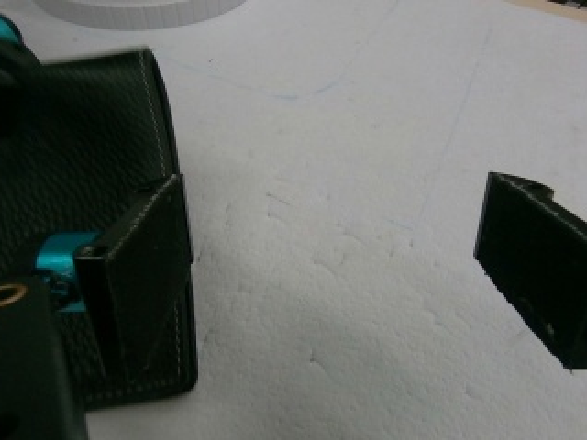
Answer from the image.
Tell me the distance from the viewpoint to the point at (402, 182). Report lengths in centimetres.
18.6

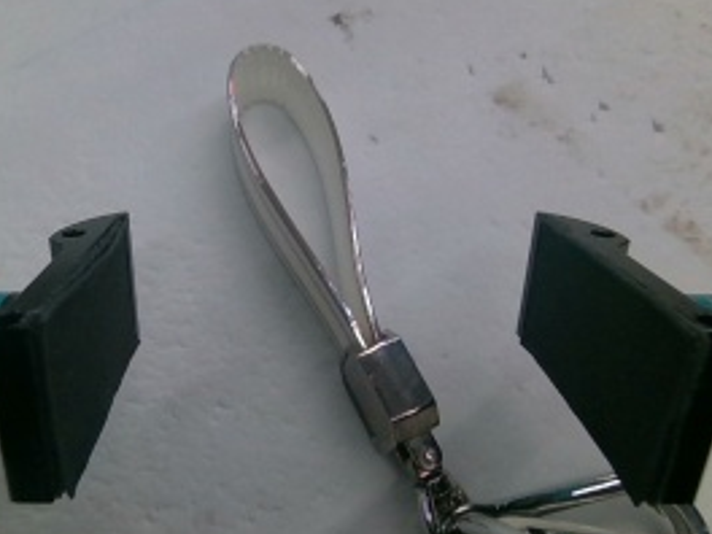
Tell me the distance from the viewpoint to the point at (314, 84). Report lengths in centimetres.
14.6

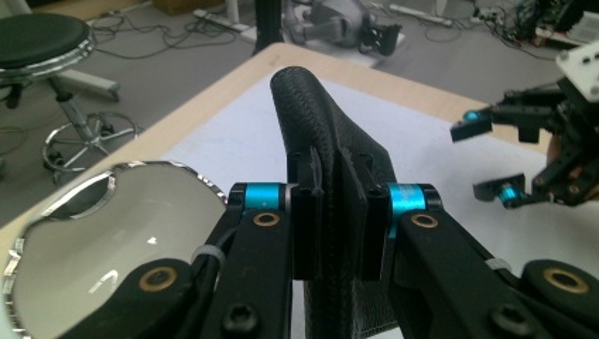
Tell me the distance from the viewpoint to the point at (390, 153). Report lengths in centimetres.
39.2

